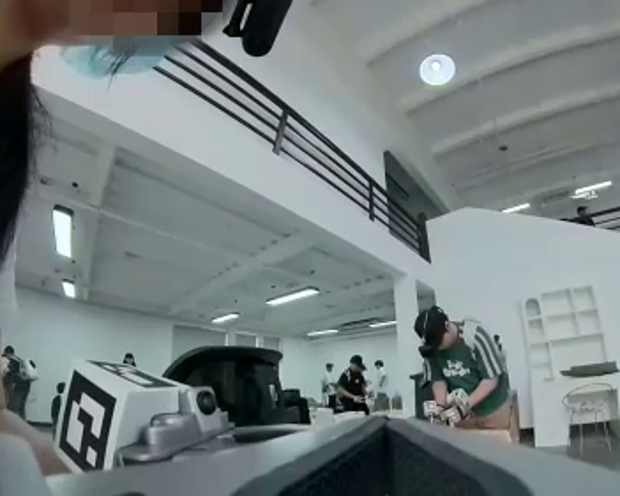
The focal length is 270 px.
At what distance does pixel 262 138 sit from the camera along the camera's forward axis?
265.7 centimetres

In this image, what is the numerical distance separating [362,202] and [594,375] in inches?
144.97

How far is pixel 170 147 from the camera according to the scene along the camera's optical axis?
71.52 inches

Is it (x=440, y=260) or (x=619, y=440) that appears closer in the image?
(x=619, y=440)

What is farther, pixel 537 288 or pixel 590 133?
pixel 590 133

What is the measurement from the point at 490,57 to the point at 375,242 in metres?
4.154

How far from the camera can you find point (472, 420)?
128.9cm

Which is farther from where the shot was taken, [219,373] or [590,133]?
[590,133]

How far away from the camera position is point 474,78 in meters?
3.970

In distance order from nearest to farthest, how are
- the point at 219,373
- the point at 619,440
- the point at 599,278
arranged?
1. the point at 219,373
2. the point at 619,440
3. the point at 599,278

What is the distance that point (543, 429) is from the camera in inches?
71.48

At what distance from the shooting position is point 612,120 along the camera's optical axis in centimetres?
314.9

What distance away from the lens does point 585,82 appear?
3.051m

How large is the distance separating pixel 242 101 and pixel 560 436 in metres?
5.006

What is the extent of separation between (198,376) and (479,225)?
13.968ft

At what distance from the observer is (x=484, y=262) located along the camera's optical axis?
3.358m

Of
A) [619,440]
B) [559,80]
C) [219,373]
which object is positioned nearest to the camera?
[219,373]

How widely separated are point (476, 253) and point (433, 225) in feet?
3.130

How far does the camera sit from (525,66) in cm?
346.1

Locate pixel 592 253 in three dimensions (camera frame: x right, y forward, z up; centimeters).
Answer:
(367.8, 227.7, 9.0)

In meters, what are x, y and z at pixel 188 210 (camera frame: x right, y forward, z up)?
(-1.252, 2.811, 0.391)

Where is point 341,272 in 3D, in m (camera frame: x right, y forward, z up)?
(0.463, 3.992, -0.366)

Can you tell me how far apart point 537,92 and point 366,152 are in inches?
150.44
